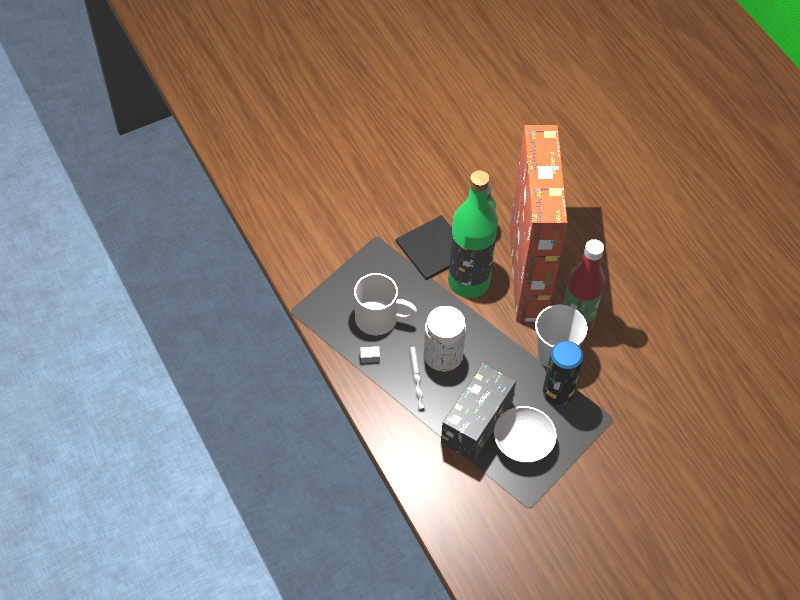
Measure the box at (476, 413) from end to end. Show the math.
Physical size ≈ 14.9 cm
Endpoints: (453, 449), (502, 374)
Size in pixels = √((502 - 453)² + (449 - 374)²) = 90 px
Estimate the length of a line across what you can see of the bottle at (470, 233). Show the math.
Physical size ≈ 7.2 cm
Endpoints: (452, 232), (495, 236)
Size in pixels = √((495 - 452)² + (236 - 232)²) = 43 px
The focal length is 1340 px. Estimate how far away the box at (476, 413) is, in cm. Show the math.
Depth = focal length × physical size / size in pixels = 1340 × 14.9 / 90 = 221.8 cm
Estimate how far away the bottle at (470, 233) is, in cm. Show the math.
Depth = focal length × physical size / size in pixels = 1340 × 7.2 / 43 = 224.4 cm
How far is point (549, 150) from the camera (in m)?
2.191
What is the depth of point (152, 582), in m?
2.762
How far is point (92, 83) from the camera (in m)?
3.488
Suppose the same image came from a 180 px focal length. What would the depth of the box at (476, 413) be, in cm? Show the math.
Depth = focal length × physical size / size in pixels = 180 × 14.9 / 90 = 29.8 cm
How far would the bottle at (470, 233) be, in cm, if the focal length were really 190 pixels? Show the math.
Depth = focal length × physical size / size in pixels = 190 × 7.2 / 43 = 31.8 cm
